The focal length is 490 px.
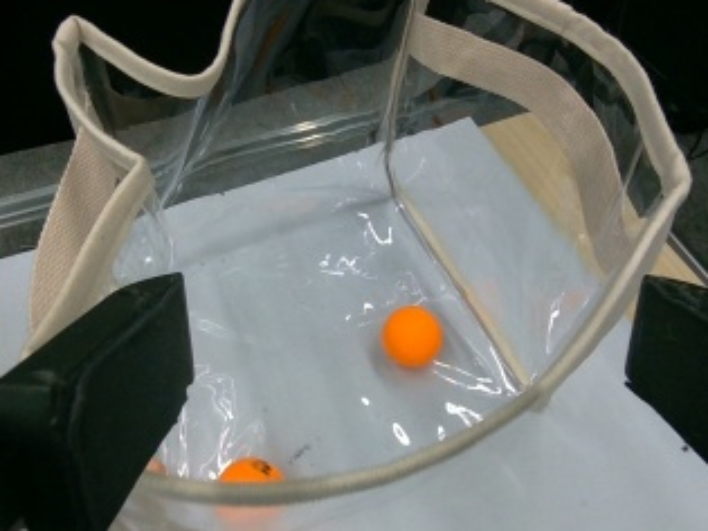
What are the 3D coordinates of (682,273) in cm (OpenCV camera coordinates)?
(28.0, 0.7, 40.7)

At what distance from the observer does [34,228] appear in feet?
3.864

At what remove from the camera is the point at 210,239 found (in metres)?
0.390

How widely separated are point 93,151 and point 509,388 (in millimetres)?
283

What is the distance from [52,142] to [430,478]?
4.245ft

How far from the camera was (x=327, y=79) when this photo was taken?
1.034 feet

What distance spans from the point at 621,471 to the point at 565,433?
0.039 metres

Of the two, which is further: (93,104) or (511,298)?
(511,298)

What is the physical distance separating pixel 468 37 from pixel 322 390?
23.2 cm

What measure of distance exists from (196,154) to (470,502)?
268mm

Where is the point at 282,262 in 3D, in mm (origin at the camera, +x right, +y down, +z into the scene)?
(-55, -3, 382)

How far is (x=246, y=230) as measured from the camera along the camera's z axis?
15.53 inches

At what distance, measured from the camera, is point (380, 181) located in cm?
42.0

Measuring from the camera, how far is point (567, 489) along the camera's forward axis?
0.975ft

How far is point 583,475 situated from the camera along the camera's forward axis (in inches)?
11.86

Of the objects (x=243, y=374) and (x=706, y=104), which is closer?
(x=243, y=374)

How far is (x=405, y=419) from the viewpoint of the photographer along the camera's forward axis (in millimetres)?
320

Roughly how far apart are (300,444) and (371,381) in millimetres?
62

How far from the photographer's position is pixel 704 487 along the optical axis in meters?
0.298

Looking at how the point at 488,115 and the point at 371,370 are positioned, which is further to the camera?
the point at 488,115

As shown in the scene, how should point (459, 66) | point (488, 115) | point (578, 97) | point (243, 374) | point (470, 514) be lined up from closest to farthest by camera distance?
point (578, 97), point (459, 66), point (470, 514), point (243, 374), point (488, 115)

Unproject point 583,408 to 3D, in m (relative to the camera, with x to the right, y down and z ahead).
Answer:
(0.155, 0.096, 0.324)

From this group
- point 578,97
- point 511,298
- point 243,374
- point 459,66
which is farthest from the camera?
point 511,298
